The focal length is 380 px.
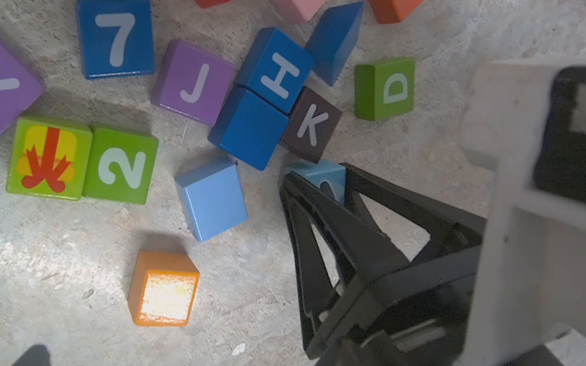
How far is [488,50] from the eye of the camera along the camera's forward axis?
28.4 centimetres

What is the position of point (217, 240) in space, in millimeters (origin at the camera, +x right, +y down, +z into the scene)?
(-43, 30, 206)

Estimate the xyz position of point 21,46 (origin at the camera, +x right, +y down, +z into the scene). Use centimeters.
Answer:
(-10.8, -5.1, 12.6)

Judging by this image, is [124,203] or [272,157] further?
[272,157]

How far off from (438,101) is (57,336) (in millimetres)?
259

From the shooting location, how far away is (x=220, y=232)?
205mm

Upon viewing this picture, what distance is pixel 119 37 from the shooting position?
0.441ft

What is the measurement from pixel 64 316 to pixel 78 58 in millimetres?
116

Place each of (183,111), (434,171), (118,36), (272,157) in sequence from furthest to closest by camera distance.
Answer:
1. (434,171)
2. (272,157)
3. (183,111)
4. (118,36)

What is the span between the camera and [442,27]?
256mm

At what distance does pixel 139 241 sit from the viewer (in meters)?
0.18

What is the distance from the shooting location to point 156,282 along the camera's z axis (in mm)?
171

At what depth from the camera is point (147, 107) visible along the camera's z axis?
0.534 feet

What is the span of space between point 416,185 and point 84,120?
21.8 cm

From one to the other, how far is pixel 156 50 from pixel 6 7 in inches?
2.45

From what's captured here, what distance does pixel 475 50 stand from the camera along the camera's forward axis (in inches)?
10.92

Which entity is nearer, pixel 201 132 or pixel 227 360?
pixel 201 132

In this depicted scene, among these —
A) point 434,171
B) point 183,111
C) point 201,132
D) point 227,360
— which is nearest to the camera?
point 183,111

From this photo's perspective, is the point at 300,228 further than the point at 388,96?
No

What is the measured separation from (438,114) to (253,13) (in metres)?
0.15

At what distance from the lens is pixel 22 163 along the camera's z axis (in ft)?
0.40

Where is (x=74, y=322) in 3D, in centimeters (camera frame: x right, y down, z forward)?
(-10.7, 6.5, 17.1)

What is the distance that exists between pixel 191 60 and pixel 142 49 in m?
0.02
